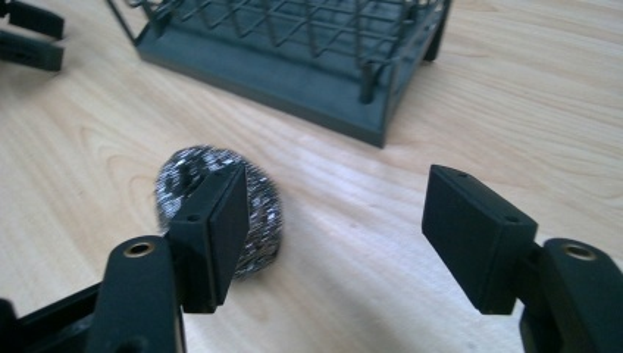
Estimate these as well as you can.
Depth to the point at (x=60, y=225), please. Answer in meters. Answer: 0.187 meters
Depth to the point at (x=373, y=136), please. Answer in meters. Answer: 0.186 meters
Depth to the point at (x=203, y=169), please. Answer in meters. Answer: 0.132 meters
Depth to the point at (x=553, y=150), please. Answer in meters. Answer: 0.177 meters
Depth to the point at (x=415, y=202), please. Answer in meters. Answer: 0.168 meters
Depth to the point at (x=614, y=212), please. Answer in meters. Answer: 0.154 meters
Please verify whether the lens is less than 0.1 meters from the point at (x=235, y=81). Yes or no? Answer: No
